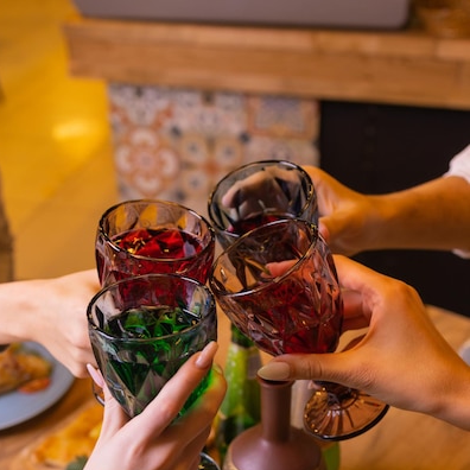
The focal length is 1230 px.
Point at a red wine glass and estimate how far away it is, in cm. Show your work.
Position in the image: (293, 313)
Opposite edges: (253, 230), (355, 434)
Apparent size = √((355 - 253)² + (434 - 230)²) = 228 px
Real size ≈ 16.7 cm
Depth = focal length · real size / apparent size = 1230 · 16.7 / 228 = 90.1 cm
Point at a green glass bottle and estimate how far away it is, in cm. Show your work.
Position in the image: (239, 392)
Opposite edges: (222, 461), (246, 336)
Apparent size = √((246 - 222)² + (461 - 336)²) = 127 px
Real size ≈ 11.8 cm
Depth = focal length · real size / apparent size = 1230 · 11.8 / 127 = 114.3 cm
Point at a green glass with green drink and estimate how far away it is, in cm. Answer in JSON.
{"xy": [153, 350], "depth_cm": 80.8}
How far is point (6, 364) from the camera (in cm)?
128.7
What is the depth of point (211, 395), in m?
0.846
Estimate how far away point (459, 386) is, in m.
0.960
